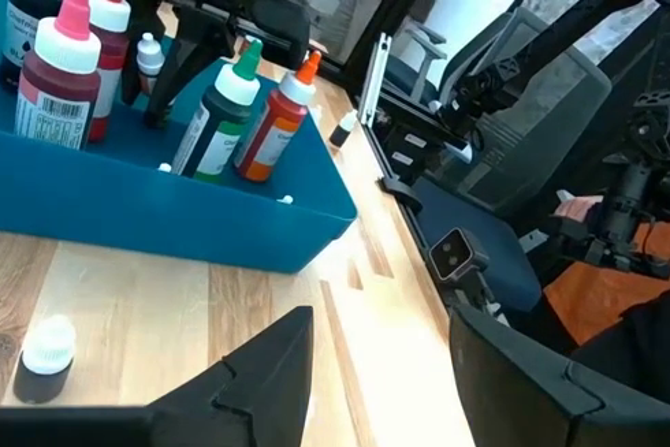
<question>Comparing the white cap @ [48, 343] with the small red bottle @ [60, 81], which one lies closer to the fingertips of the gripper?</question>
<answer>the white cap</answer>
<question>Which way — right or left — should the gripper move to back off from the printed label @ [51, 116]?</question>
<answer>right</answer>
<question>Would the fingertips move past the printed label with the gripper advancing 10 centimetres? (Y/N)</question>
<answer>N</answer>
